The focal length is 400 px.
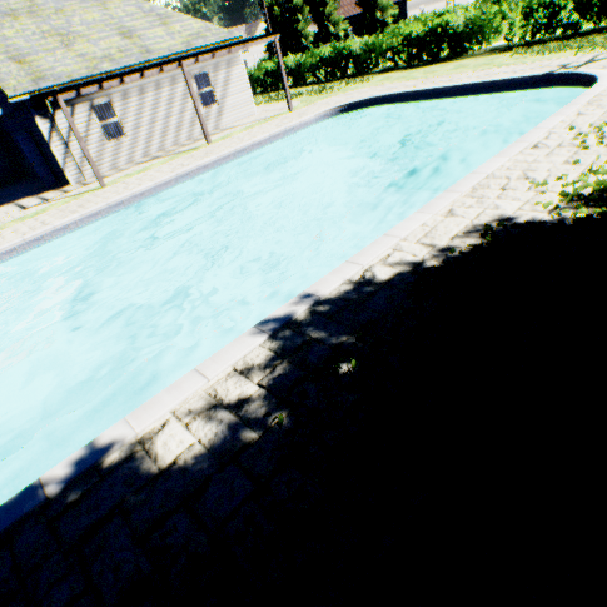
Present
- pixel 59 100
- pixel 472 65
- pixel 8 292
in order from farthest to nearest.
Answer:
pixel 472 65 > pixel 59 100 > pixel 8 292

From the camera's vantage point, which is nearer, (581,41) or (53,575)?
(53,575)

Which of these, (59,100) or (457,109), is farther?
(457,109)

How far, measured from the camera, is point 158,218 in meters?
13.5

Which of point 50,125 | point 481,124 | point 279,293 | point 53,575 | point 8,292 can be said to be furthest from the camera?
point 50,125

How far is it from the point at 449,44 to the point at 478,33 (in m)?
1.48

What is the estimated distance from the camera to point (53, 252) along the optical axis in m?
11.6

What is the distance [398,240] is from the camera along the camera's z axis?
5.72 m

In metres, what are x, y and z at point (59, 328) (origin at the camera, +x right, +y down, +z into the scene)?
(-6.17, 0.64, 9.95)

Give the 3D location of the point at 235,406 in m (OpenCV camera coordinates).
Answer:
(-0.64, 0.96, 3.71)

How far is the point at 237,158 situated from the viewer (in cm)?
1491

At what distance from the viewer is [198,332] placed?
936 cm

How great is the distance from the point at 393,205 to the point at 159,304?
8574 millimetres

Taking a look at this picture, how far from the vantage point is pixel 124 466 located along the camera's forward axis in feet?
11.2

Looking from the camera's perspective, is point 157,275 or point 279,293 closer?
point 279,293

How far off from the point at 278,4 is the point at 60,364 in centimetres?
5548

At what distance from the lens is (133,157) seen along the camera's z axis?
59.2 feet

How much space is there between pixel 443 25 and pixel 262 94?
48.4ft

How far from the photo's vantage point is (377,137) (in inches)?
700

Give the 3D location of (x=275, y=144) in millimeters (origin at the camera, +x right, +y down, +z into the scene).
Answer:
(-1095, -6224, 15914)

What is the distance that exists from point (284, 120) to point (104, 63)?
7.65 metres

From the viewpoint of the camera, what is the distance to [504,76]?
45.6ft

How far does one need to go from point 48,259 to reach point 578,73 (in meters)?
16.0
